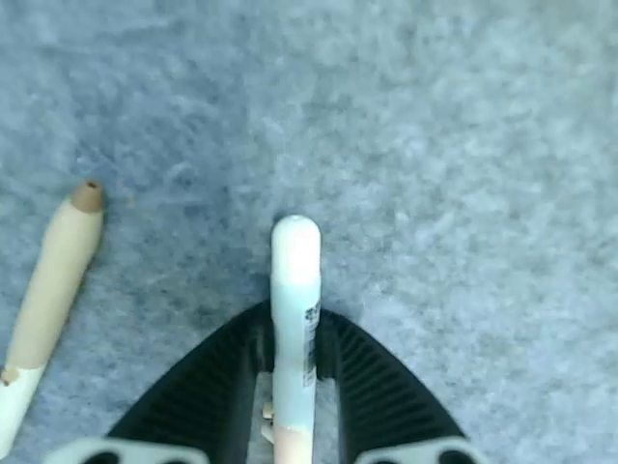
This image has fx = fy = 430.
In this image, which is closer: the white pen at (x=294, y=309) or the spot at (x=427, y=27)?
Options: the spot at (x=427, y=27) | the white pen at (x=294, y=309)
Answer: the spot at (x=427, y=27)
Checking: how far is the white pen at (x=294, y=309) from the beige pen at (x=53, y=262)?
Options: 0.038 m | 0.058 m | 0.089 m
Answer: 0.058 m
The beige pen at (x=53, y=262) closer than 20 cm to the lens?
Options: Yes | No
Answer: Yes
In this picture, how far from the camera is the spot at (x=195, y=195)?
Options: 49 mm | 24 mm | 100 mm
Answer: 100 mm
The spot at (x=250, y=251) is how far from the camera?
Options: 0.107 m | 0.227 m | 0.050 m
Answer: 0.107 m
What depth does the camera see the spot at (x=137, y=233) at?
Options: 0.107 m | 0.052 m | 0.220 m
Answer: 0.107 m
